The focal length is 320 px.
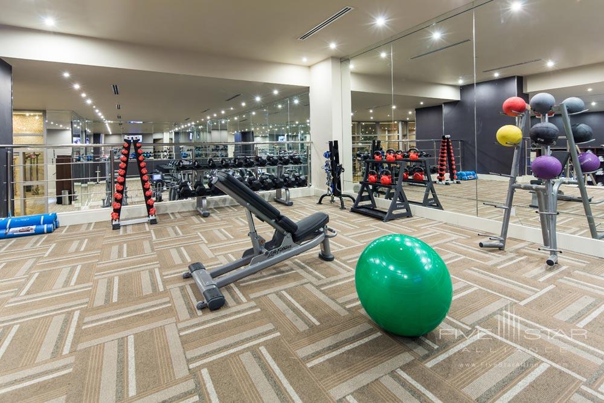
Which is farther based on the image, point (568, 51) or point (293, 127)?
point (293, 127)

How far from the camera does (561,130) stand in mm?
2760

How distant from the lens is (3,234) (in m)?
3.68

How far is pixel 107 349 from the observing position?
162 cm

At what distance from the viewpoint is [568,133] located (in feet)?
8.73

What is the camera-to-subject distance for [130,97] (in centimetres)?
808

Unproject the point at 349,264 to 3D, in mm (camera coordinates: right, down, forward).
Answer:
(403, 534, 2734)

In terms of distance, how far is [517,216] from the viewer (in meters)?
3.50

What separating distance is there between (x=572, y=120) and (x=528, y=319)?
2034 mm

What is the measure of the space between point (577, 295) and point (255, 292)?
83.3 inches

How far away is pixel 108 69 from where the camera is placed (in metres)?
5.13

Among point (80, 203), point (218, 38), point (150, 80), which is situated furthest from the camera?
point (80, 203)

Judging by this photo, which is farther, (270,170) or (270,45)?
(270,170)

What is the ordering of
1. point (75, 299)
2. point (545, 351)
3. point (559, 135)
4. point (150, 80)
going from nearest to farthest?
1. point (545, 351)
2. point (75, 299)
3. point (559, 135)
4. point (150, 80)

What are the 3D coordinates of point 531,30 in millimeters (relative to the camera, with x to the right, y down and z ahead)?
(2553, -1899, 3572)

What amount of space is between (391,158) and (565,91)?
203 centimetres

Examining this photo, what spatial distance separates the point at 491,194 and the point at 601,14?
2024 millimetres

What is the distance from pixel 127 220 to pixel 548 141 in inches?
189

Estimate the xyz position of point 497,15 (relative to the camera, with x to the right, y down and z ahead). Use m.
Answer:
(2.22, -2.12, 3.66)

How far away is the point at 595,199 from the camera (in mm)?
2867

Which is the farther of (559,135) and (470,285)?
(559,135)

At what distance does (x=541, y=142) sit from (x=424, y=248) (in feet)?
6.09

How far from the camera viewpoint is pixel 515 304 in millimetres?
1979
